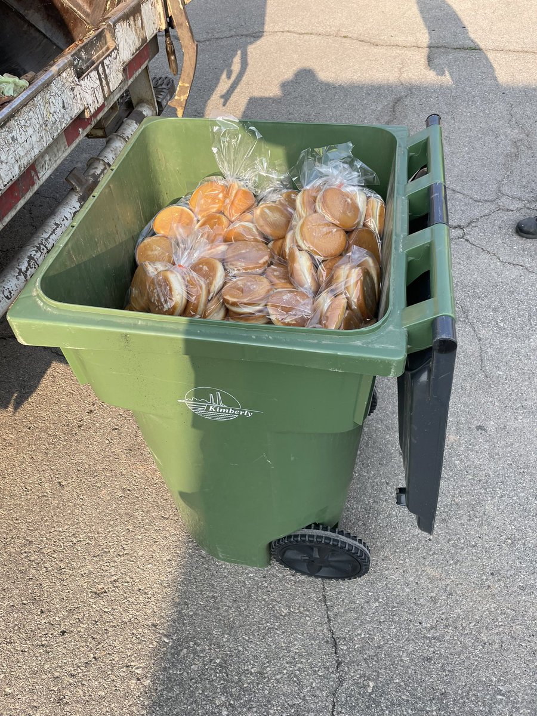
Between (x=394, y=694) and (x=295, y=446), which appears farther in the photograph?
(x=394, y=694)

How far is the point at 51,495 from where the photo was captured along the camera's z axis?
2066mm

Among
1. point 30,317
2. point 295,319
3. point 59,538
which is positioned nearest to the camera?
point 30,317

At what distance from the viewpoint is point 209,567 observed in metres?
1.85

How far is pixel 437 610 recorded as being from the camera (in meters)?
1.71

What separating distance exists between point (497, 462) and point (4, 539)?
193cm

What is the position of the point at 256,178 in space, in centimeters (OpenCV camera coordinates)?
(-4, -60, 175)

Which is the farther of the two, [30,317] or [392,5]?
[392,5]

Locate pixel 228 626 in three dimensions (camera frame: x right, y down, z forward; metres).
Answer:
(-0.13, 0.88, 1.70)

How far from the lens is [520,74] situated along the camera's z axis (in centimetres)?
462

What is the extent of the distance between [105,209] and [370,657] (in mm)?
1556

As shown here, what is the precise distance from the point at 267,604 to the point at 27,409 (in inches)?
54.8

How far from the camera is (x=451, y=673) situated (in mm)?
1577

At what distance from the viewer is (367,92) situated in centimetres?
447

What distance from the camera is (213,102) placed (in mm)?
4406

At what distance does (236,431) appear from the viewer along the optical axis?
4.18 ft

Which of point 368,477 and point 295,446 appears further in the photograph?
point 368,477

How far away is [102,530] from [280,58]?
4.76 meters

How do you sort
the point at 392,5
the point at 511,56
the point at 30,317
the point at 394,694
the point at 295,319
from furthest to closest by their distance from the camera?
the point at 392,5 > the point at 511,56 > the point at 394,694 > the point at 295,319 > the point at 30,317

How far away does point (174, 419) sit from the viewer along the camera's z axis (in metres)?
1.30

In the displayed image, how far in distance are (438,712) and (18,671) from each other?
4.21 ft

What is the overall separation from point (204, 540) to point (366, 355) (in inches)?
44.4

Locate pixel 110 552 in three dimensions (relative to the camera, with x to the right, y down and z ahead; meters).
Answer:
(-0.58, 0.71, 1.89)
